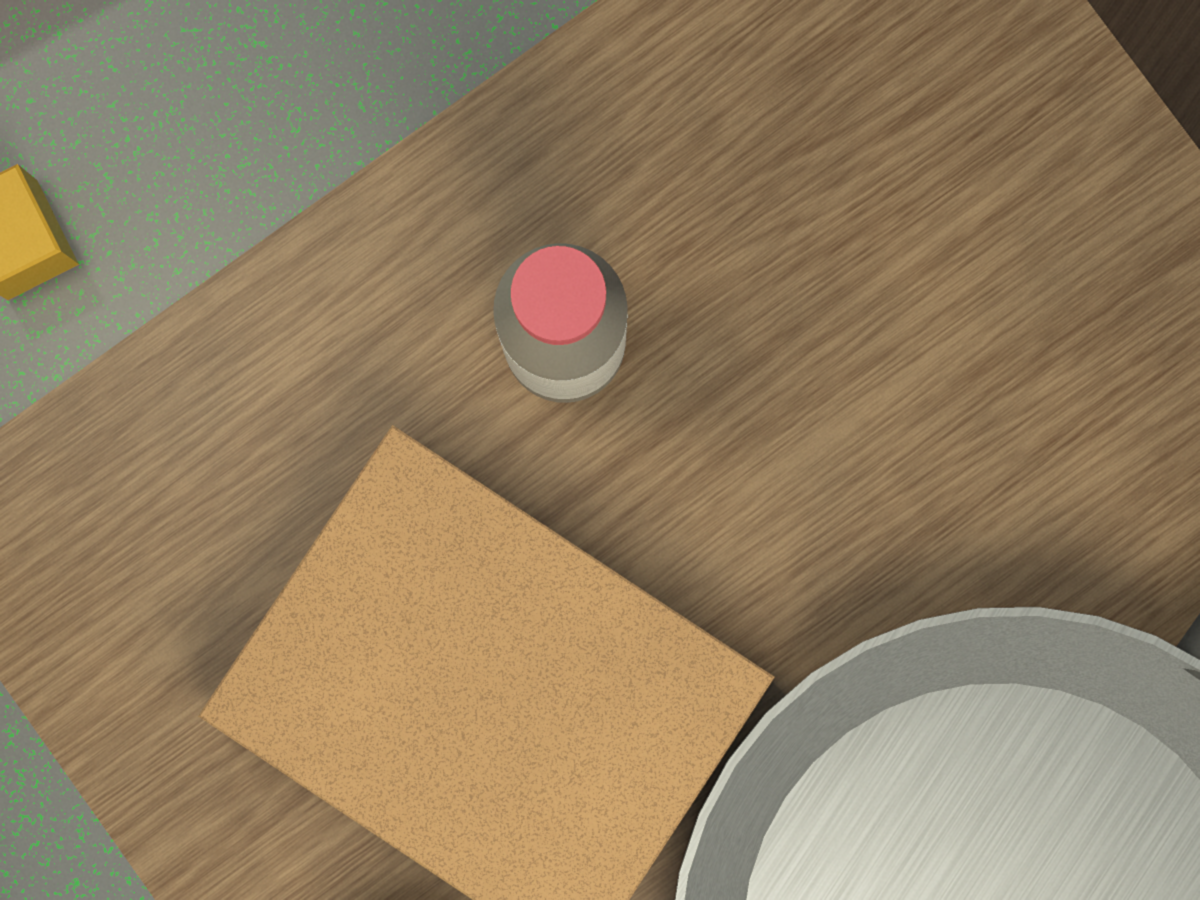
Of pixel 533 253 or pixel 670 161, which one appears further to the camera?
pixel 670 161

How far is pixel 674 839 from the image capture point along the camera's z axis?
950 millimetres

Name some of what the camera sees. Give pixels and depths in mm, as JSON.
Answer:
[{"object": "box", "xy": [484, 689], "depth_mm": 910}]

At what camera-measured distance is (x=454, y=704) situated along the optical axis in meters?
0.91

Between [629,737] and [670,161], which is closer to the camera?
[629,737]

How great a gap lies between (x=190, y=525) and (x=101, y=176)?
0.13m

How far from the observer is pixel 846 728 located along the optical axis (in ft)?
3.10

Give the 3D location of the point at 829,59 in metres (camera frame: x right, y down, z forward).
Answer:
(0.085, -0.144, 0.971)

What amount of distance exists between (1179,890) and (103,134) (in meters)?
0.48

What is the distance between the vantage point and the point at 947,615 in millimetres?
910

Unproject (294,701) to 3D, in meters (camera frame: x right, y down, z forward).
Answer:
(-0.106, 0.087, 0.910)

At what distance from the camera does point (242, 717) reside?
2.984ft

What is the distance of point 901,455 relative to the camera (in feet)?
3.15

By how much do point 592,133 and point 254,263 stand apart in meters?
0.13

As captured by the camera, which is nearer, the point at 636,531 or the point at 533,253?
the point at 533,253

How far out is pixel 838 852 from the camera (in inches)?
37.21

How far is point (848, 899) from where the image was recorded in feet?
3.10

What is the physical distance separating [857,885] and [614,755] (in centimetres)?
10.7
